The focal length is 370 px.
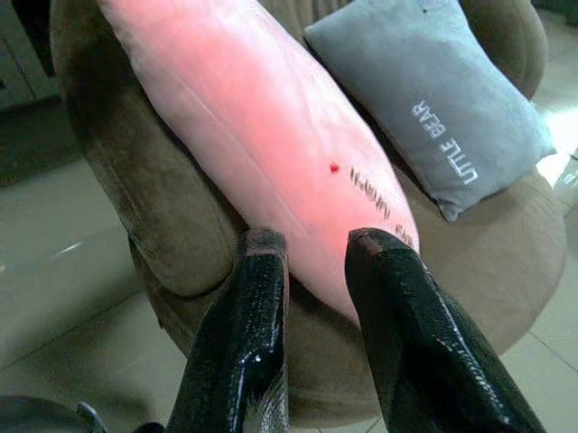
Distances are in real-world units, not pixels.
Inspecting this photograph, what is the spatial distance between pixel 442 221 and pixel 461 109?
0.168 m

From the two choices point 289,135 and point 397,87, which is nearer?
point 289,135

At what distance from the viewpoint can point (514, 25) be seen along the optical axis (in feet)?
2.159

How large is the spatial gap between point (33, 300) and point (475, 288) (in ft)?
3.034

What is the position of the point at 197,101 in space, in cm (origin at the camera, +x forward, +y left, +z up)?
(32.4, 8.1, 9.8)

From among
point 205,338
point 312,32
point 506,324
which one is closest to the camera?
point 205,338

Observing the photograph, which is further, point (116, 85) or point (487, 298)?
point (487, 298)

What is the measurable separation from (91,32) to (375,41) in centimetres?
40.1

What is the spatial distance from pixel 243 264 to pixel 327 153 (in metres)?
0.281

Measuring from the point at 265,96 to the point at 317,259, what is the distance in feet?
0.519

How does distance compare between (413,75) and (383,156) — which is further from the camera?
(413,75)

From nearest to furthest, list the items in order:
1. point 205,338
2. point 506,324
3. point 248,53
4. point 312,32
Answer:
point 205,338
point 248,53
point 506,324
point 312,32

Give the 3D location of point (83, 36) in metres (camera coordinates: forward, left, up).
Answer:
(0.367, 0.207, 0.177)

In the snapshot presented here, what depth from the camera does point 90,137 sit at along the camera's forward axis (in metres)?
0.358

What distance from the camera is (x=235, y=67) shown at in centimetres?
32.3

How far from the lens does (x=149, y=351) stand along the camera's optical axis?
82.9 cm

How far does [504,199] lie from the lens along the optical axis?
1.970ft

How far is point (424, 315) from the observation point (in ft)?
0.203

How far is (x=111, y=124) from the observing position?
35.2 cm

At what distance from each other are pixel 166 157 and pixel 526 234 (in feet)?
1.772

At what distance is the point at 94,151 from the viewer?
36.0cm

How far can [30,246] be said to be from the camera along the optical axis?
91.4 cm

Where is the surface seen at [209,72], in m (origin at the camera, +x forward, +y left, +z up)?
(0.318, 0.070, 0.122)
